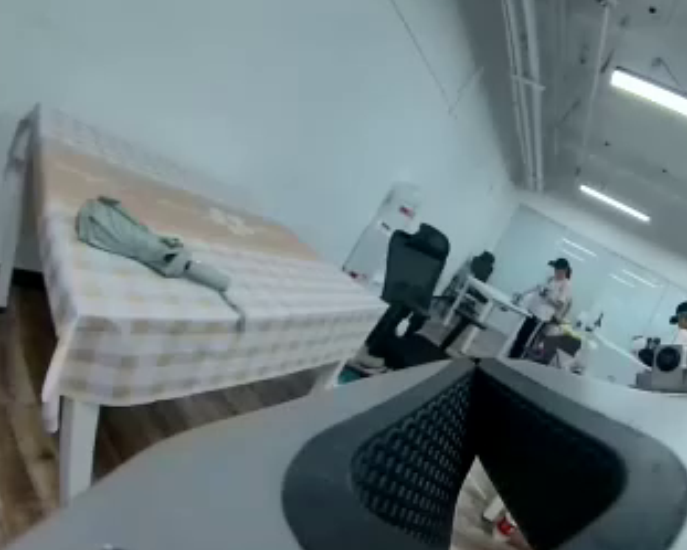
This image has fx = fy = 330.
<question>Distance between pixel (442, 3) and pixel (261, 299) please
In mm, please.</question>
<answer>2258 millimetres</answer>
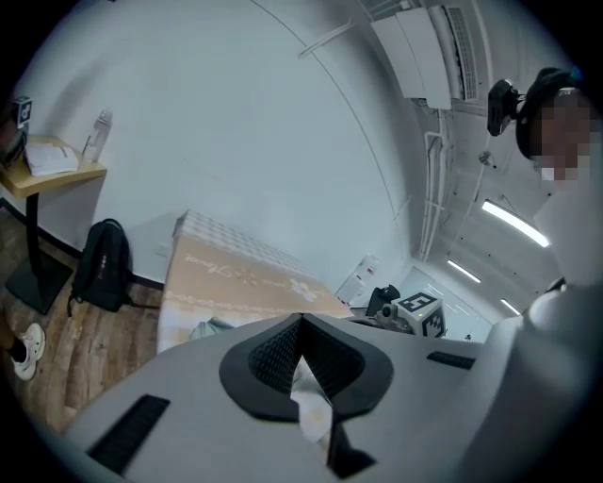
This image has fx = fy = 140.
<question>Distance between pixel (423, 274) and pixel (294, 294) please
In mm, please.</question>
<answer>5455 millimetres</answer>
